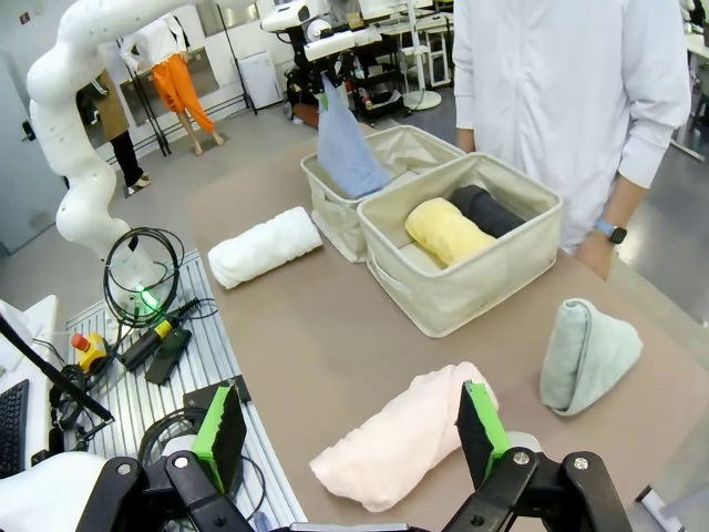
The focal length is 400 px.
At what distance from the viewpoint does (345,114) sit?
0.682 metres

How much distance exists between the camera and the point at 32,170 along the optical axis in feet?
9.697

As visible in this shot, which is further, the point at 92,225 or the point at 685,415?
the point at 92,225

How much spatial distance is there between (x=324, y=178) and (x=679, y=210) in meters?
2.331

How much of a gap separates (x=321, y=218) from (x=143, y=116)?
3.776m

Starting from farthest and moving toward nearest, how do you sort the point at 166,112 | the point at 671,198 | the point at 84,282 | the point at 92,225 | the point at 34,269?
1. the point at 166,112
2. the point at 34,269
3. the point at 84,282
4. the point at 671,198
5. the point at 92,225

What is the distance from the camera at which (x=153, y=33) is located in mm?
2780

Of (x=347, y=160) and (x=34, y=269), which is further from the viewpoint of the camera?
(x=34, y=269)

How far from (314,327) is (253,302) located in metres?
0.144

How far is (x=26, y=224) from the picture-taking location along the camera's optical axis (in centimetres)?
315.9

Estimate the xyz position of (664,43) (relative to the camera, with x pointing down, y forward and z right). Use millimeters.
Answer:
(-342, 393, 458)

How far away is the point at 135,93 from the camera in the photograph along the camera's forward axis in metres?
3.363

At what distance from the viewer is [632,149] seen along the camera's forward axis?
55.9 centimetres

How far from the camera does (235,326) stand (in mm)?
694

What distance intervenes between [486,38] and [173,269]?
36.38 inches

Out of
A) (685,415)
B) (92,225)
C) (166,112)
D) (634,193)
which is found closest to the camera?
(685,415)

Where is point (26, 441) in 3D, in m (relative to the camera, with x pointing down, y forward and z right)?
(0.390, 0.648, -0.768)

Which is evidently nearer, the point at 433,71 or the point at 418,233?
the point at 418,233

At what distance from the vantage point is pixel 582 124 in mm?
577

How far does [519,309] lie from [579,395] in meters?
0.203

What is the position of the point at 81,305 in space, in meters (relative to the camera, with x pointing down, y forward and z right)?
(0.210, 2.279, -1.851)

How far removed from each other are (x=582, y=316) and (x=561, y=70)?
442 millimetres

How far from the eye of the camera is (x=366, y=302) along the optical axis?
2.222ft
